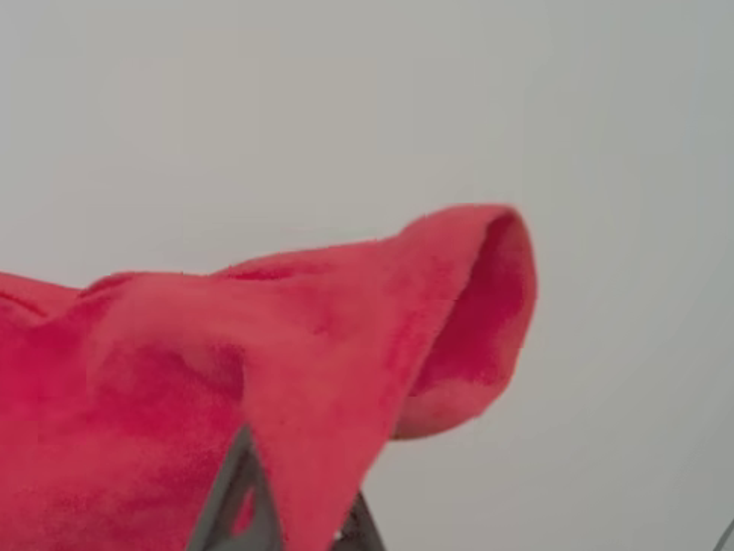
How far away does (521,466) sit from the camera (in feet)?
1.58

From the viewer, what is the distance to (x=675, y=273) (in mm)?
436

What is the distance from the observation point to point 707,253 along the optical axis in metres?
0.43

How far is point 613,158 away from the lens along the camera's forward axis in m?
0.42

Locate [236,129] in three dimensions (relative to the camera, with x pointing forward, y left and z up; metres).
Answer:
(0.426, 0.074, 0.083)

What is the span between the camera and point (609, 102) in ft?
1.36

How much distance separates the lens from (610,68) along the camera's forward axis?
1.344ft

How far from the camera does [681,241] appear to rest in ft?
1.42

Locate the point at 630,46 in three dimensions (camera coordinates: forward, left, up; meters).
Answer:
(0.407, -0.135, 0.117)

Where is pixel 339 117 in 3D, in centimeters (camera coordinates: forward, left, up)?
(42.1, 1.5, 8.7)

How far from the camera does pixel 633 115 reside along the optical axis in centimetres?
41.5

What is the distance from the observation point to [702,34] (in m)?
0.41
